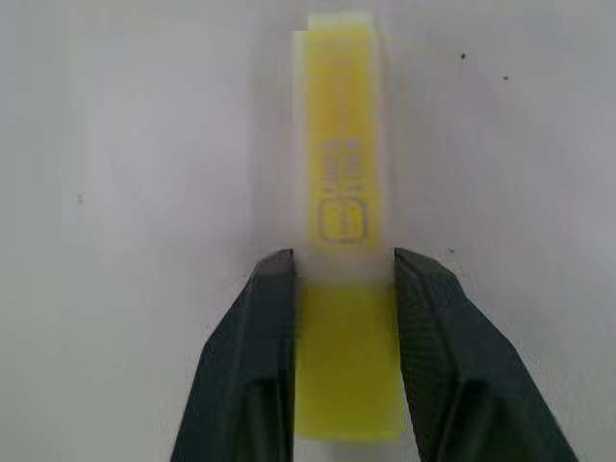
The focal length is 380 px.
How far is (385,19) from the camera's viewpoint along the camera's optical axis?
0.371 feet

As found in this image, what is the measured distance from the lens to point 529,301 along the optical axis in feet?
0.322

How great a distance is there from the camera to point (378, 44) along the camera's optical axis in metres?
0.112

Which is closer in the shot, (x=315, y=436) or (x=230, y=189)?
(x=315, y=436)

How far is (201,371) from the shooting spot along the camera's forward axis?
63 millimetres

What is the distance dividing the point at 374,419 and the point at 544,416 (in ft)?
0.112

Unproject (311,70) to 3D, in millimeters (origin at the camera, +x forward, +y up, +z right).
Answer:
(97, 41, 2)

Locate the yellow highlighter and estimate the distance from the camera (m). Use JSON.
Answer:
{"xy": [344, 192], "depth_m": 0.092}

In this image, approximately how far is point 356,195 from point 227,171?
42mm

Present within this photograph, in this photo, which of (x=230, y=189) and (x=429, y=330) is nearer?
(x=429, y=330)

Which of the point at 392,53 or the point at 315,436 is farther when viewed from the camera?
the point at 392,53

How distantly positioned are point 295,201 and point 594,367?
8.8 cm

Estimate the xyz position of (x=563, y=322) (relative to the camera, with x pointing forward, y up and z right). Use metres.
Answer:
(0.097, -0.024, 0.067)

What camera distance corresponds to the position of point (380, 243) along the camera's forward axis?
8.9 centimetres

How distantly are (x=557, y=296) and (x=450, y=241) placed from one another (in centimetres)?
3.0

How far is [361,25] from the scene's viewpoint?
0.320 feet

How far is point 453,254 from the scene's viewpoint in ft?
0.335

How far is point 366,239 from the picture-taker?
0.090 m
